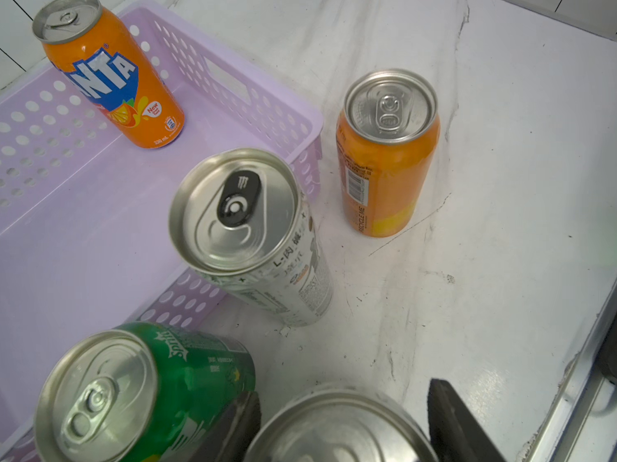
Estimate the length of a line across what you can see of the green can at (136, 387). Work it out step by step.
Actual size ≈ 5.9 cm
Endpoints: (110, 330), (168, 457)
Size in the image = √((168 − 110)² + (457 − 330)²) = 140 px
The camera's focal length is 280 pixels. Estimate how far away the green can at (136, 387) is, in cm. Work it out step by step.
Distance from the camera = focal length × actual size / size in the image = 280 × 5.9 / 140 = 11.8 cm
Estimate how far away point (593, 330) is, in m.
0.207
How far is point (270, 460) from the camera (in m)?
0.066
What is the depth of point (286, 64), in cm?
31.9
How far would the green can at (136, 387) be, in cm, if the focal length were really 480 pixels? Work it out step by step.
Distance from the camera = focal length × actual size / size in the image = 480 × 5.9 / 140 = 20.2 cm
